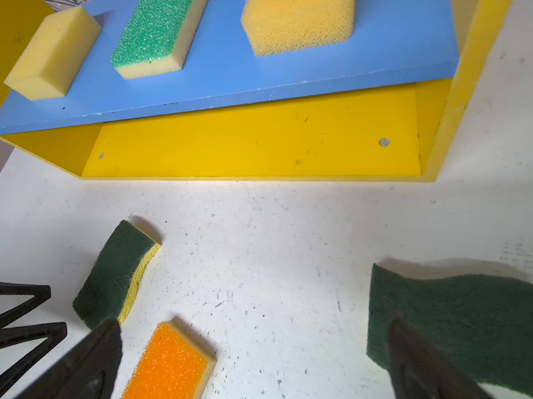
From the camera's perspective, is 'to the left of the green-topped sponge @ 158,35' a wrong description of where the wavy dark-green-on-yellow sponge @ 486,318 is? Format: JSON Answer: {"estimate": "yes"}
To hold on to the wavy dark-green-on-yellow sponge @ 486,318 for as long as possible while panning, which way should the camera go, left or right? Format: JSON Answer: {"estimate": "right"}
